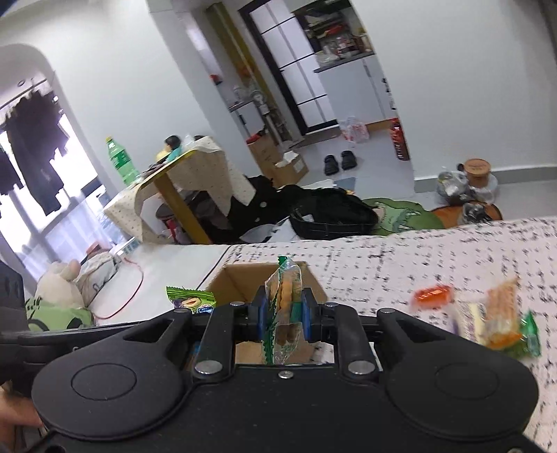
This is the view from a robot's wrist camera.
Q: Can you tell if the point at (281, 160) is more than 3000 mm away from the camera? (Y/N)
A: N
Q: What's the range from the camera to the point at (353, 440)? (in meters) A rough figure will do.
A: around 0.03 m
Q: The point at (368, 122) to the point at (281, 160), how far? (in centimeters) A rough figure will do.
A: around 100 cm
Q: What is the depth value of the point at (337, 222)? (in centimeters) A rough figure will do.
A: around 114 cm
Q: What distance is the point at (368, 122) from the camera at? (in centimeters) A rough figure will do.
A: around 233 cm
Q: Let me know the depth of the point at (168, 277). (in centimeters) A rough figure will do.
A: around 71 cm
